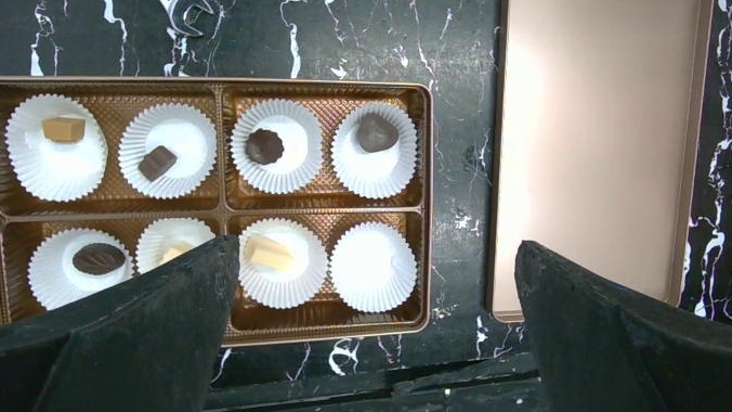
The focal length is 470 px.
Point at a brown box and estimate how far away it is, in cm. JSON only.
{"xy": [18, 219], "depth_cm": 33.0}
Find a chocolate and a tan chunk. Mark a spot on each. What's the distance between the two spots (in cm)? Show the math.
Chocolate: at (99, 258), depth ≈ 37.1 cm
Tan chunk: at (64, 128), depth ≈ 34.8 cm
Gap across the image ≈ 10.2 cm
Depth gap = 37.1 − 34.8 = 2.3 cm
Total distance = √(gap across the image² + depth gap²) = √(10.2² + 2.3²) = 10.5 cm
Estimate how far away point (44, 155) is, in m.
0.349
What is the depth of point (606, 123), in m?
0.442
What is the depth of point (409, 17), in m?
0.400
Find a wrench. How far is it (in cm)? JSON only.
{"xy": [179, 0], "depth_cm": 36.8}
